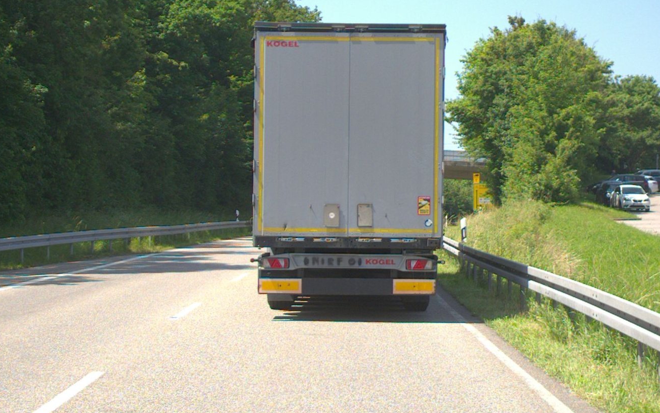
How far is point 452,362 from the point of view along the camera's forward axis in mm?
17470

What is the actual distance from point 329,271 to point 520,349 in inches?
201

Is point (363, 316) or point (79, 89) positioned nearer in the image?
point (363, 316)

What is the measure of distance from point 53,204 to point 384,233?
145 ft

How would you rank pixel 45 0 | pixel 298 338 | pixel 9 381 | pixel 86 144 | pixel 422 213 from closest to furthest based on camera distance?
1. pixel 9 381
2. pixel 298 338
3. pixel 422 213
4. pixel 45 0
5. pixel 86 144

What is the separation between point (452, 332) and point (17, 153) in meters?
32.4

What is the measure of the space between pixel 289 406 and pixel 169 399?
1.01 meters

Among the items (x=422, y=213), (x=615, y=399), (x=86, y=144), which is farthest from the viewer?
(x=86, y=144)

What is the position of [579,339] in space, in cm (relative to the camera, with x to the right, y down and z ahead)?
(284, 150, 1975)

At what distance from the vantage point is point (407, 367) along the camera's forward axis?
1683cm

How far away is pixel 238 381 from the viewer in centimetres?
1527

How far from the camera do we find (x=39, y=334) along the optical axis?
20.2 metres

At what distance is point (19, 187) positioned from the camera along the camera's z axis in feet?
188

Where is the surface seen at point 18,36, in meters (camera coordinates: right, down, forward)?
(-9.83, -5.33, 54.88)

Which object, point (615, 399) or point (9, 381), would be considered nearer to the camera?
point (615, 399)

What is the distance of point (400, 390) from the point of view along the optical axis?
1469cm

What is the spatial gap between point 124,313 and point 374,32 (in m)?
5.54

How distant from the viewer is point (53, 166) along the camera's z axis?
61.7 m

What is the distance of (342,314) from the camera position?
24803 mm

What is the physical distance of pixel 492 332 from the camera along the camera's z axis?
21409 mm

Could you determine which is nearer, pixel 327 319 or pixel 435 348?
pixel 435 348

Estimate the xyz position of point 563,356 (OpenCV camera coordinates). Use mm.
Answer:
(2379, 1517, 17667)

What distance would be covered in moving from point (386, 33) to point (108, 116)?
1790 inches
